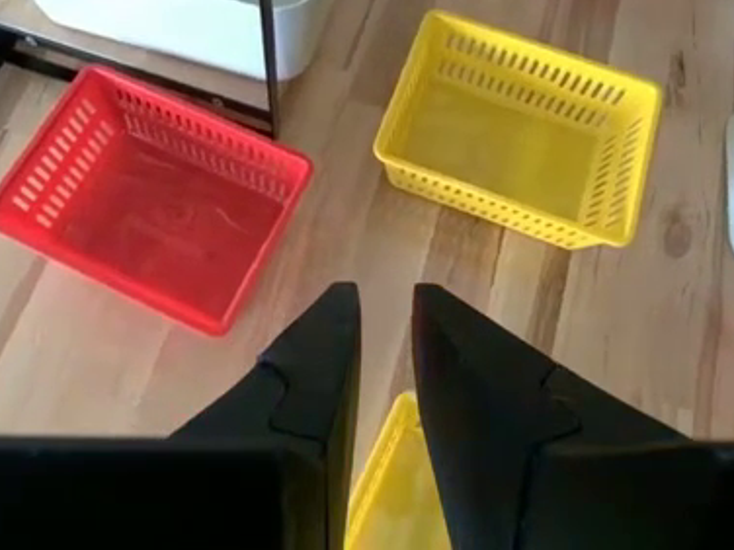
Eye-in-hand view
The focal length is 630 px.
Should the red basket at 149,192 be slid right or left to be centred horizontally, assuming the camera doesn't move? right
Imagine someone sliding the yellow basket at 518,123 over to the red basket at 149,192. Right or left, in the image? left
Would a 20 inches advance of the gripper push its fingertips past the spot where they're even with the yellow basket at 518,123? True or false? True.
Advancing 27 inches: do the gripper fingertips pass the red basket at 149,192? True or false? True.
